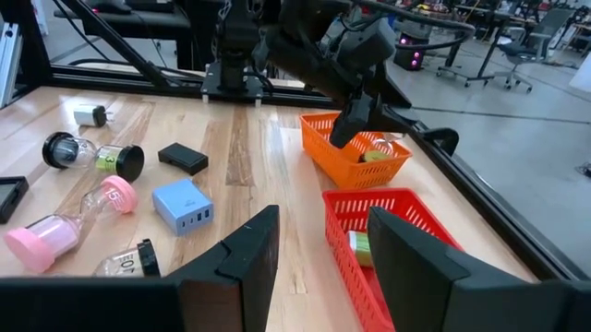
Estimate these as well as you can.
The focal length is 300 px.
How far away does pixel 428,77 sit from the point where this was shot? Around 183.4 inches.
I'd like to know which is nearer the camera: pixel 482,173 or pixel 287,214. Pixel 287,214.
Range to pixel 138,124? Around 19.7 inches.
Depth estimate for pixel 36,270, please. Around 10.0 inches.
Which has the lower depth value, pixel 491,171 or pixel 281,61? Pixel 281,61.
